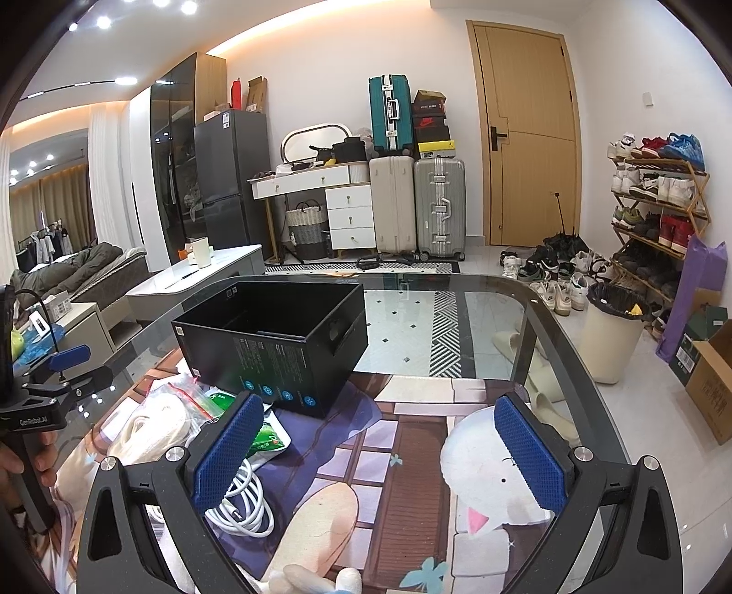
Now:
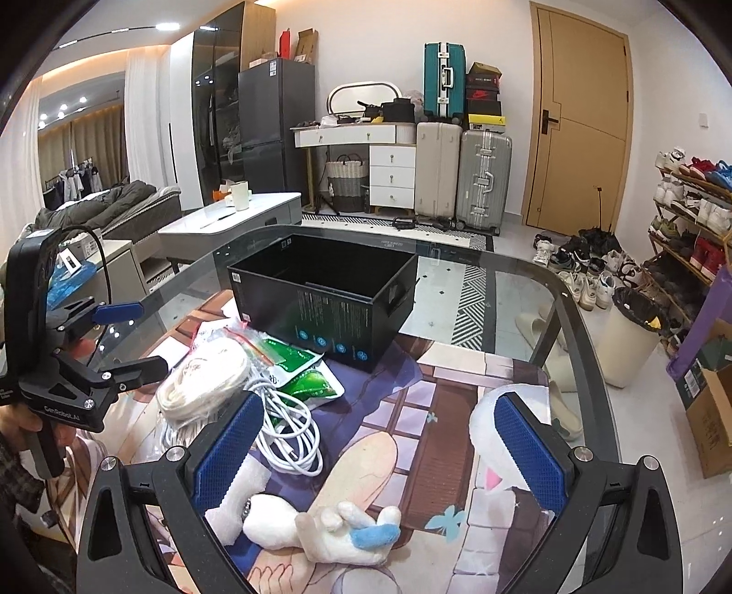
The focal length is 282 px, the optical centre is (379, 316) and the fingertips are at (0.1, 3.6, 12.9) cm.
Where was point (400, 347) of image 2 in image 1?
[355, 387]
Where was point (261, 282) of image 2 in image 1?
[205, 334]
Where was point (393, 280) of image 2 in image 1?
[333, 315]
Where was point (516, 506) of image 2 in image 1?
[510, 546]
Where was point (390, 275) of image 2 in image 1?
[330, 310]
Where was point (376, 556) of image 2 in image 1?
out of view
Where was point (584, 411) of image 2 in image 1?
[576, 417]
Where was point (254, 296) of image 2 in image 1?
[200, 349]
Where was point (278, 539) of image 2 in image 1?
out of view
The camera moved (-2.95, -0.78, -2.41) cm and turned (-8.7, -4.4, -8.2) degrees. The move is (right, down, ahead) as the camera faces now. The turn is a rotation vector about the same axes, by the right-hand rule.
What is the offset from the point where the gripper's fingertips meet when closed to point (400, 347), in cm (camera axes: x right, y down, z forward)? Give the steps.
Same point in image 1: (355, 387)
Lens distortion: small
With the camera's turn undone = (355, 387) rotated by (8.7, 4.4, 8.2) degrees = (370, 340)
Shift in x = 370 - 400 = -30 px
Pixels from centre = 370 - 379 = -9 px
Depth = (focal length × move right - pixels from centre × move ahead) / shift = (282 × (-2.95) - (-9) × (-2.41)) / (-30) = (-831.9 - 21.69) / (-30) = -853.59 / (-30) = 28.5 cm
Right of the camera = (x - centre x) × depth / focal length = (400 - 379) × 28.5 / 282 = 2.1 cm
Down from the camera = (y - centre y) × depth / focal length = (347 - 316) × 28.5 / 282 = 3.1 cm
Offset = (right, down, depth) - fingertips = (2.1, 3.1, 28.5) - (0.1, 3.6, 12.9) = (2.0, -0.5, 15.6) cm
Between the fingers? no
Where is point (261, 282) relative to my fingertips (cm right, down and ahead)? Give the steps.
Same point in image 1: (205, 334)
Lens distortion: too large to triangulate
Depth by eye ≈ 25.2 cm
Right of the camera ≈ -11.4 cm
Down from the camera ≈ -3.2 cm
Offset = (right, down, depth) - fingertips = (-11.4, -3.2, 25.2) - (0.1, 3.6, 12.9) = (-11.5, -6.8, 12.3) cm
Between the fingers? no
